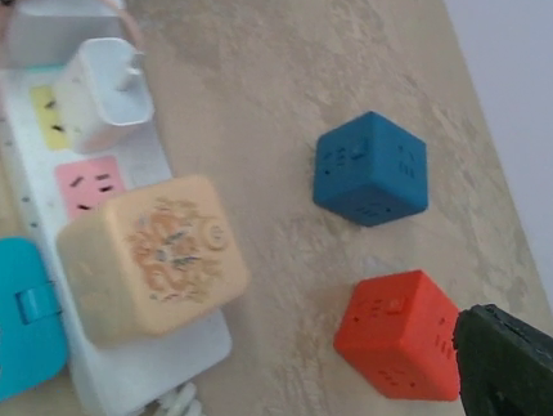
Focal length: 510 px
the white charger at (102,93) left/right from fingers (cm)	left: 5.3
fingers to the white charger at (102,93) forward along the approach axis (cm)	13.2
